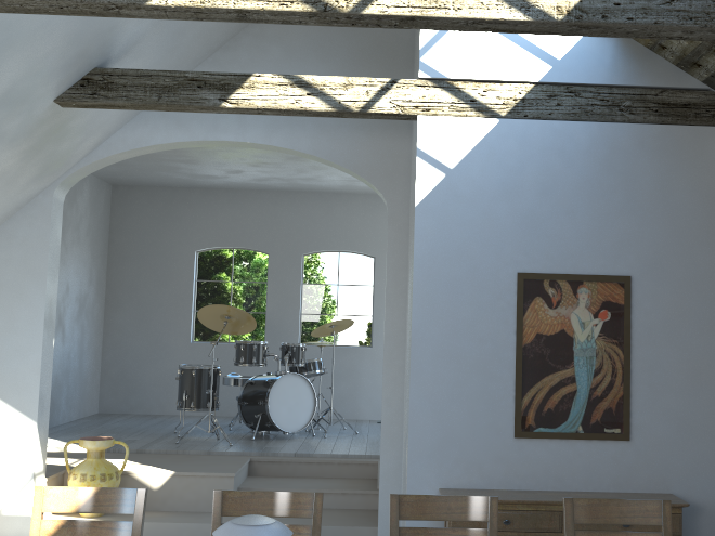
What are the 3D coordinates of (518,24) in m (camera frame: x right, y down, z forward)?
(0.73, -1.11, 4.29)

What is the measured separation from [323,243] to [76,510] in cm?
860

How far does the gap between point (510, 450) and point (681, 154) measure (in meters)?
2.22

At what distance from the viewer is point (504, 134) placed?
20.3 ft

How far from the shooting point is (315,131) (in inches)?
295

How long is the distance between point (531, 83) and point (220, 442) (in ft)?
17.4

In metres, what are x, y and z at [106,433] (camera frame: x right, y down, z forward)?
(-2.62, 1.74, 10.36)

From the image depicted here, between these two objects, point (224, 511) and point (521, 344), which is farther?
point (521, 344)

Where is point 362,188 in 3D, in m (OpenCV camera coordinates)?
(0.06, -1.01, 12.21)

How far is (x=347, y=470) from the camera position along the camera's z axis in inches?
353

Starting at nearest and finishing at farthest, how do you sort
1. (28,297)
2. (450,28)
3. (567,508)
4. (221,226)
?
(567,508), (450,28), (28,297), (221,226)

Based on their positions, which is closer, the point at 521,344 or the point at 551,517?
the point at 551,517

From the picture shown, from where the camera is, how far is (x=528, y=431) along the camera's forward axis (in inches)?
239

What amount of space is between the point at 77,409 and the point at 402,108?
7.11 metres

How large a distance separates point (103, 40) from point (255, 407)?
16.8 feet

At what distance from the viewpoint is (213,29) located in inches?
281

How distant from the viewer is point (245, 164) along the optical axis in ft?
34.9

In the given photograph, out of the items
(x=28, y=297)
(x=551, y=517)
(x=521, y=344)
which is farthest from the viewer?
(x=28, y=297)

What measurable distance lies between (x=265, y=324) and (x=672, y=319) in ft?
23.8

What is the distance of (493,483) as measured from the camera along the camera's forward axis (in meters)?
6.05

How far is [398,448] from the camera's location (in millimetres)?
7340

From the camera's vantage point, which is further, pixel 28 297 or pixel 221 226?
pixel 221 226

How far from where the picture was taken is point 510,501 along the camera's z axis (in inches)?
224
